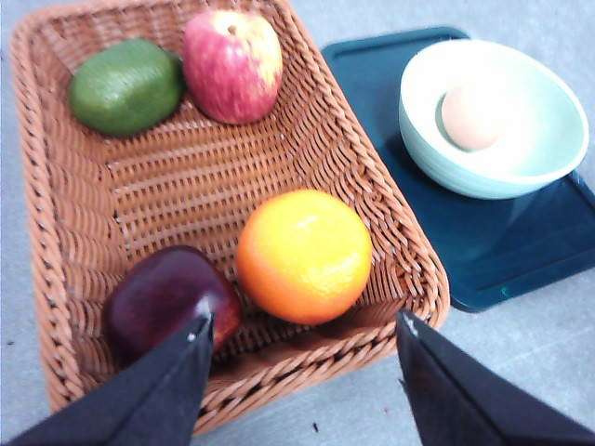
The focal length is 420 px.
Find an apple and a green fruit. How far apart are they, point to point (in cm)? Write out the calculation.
Apple: at (232, 62), depth ≈ 27.6 cm
Green fruit: at (125, 85), depth ≈ 27.5 cm
Difference in the image plane ≈ 7.1 cm
Depth difference = 27.6 − 27.5 = 0.1 cm
Total distance = √(difference in the image plane² + depth difference²) = √(7.1² + 0.1²) = 7.1 cm
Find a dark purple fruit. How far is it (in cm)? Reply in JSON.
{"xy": [168, 298], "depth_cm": 19.8}
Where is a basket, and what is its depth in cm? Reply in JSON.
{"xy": [55, 232], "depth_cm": 21.4}
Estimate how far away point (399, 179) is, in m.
0.339
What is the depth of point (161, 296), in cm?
19.8
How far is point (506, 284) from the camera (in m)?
0.298
